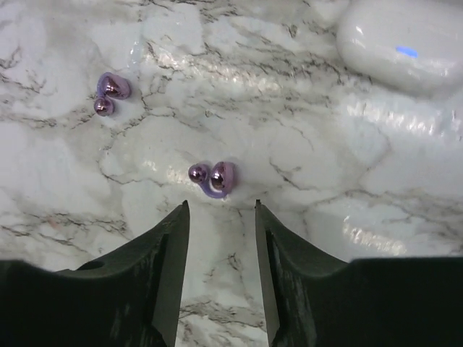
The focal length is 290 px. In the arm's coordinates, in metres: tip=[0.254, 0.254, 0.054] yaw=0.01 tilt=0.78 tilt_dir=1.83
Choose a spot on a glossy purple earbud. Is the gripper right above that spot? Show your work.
Glossy purple earbud: pixel (222, 178)
Spot straight below the gripper: (238, 197)
Error right in the picture ~ -0.007 m
Error up in the picture ~ 0.014 m
Picture right, in the arm's axes = (cos(yaw), sin(yaw)) = (cos(0.01), sin(0.01)) = (1.000, 0.010)
Picture up, in the arm's axes = (-sin(yaw), cos(yaw)) = (-0.010, 1.000)
Move = error right * picture right + error up * picture up = -0.007 * (1.000, 0.010) + 0.014 * (-0.010, 1.000) = (-0.007, 0.014) m
Goal = tip + move = (0.254, 0.254) + (-0.007, 0.014) = (0.247, 0.268) m
Distance to move = sqrt((-0.007)**2 + 0.014**2) = 0.016 m
Lined up (within 0.02 m)? 0.016 < 0.02, so yes
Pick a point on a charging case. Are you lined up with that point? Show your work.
Charging case: pixel (402, 43)
Spot straight below the gripper: (238, 197)
Error right in the picture ~ 0.085 m
Error up in the picture ~ 0.082 m
Picture right, in the arm's axes = (cos(yaw), sin(yaw)) = (cos(0.01), sin(0.01)) = (1.000, 0.010)
Picture up, in the arm's axes = (-sin(yaw), cos(yaw)) = (-0.010, 1.000)
Move = error right * picture right + error up * picture up = 0.085 * (1.000, 0.010) + 0.082 * (-0.010, 1.000) = (0.084, 0.083) m
Goal = tip + move = (0.254, 0.254) + (0.084, 0.083) = (0.338, 0.337) m
Distance to move = sqrt(0.084**2 + 0.083**2) = 0.118 m
Lined up (within 0.02 m)? 0.118 >= 0.02, so no
